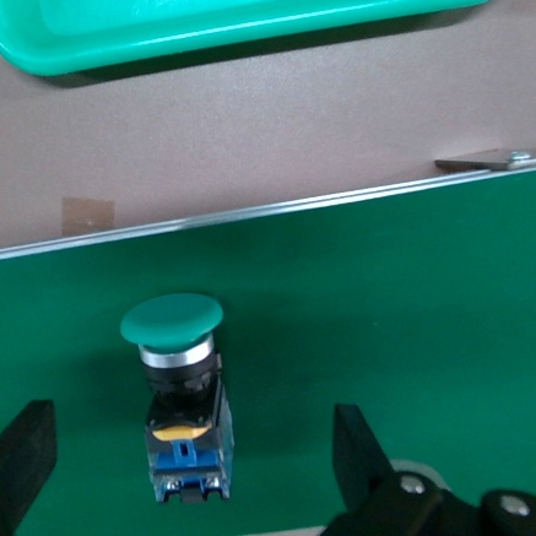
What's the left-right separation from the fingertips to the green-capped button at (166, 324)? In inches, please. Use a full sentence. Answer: The arm's lateral step to align the jaws with the green-capped button at (166, 324) is 0.5 inches to the left.
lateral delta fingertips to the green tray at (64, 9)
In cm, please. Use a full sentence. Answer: Lining my fingers up with the green tray at (64, 9) takes a sideways move of 7.2 centimetres to the left.
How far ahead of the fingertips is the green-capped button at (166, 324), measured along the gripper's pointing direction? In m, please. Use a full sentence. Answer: In the pointing direction, the distance still to close between the jaws and the green-capped button at (166, 324) is 0.017 metres.
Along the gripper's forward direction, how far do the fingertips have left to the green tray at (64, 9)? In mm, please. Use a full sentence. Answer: Along the gripper's pointing direction, the green tray at (64, 9) lies ahead of the fingertips by 96 millimetres.
